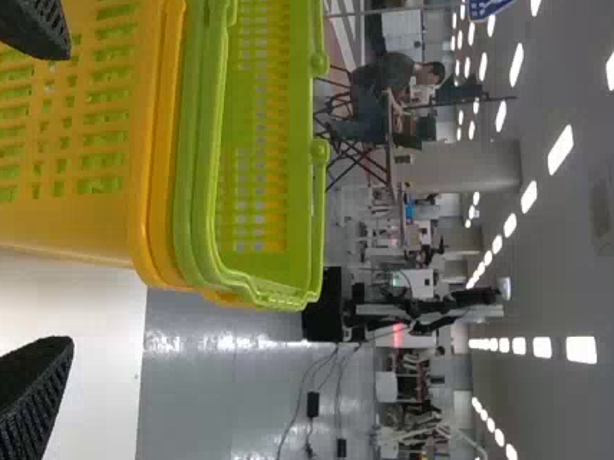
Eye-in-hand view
Q1. Not the pixel distance, the real one: how far is the yellow basket at column 48, row 142 from pixel column 423, row 73?
Options: 9.64 m | 4.87 m
A1. 4.87 m

Q2. Estimate the distance from the camera to the yellow basket at column 48, row 142.
Options: 0.29 m | 0.15 m
A2. 0.29 m

Q3. Work out how far pixel column 313, row 394 is from the camera's viewpoint.
Options: 7.02 m | 4.73 m | 10.43 m | 15.48 m
A3. 4.73 m

Q4. Which lies at the greater depth: pixel column 383, row 115 or pixel column 234, row 164?
Options: pixel column 234, row 164 | pixel column 383, row 115
A4. pixel column 383, row 115

Q5. Identify the one closer to the camera: pixel column 243, row 390 or pixel column 208, row 161.
Options: pixel column 208, row 161 | pixel column 243, row 390
A5. pixel column 208, row 161

Q6. Pick the nearer of pixel column 423, row 73 and pixel column 218, row 50.
Options: pixel column 218, row 50 | pixel column 423, row 73
A6. pixel column 218, row 50

Q7. Not the pixel distance, the real one: how far is pixel column 234, row 164 from pixel column 208, row 161?
Options: 0.64 m | 0.16 m | 0.41 m | 0.26 m
A7. 0.26 m

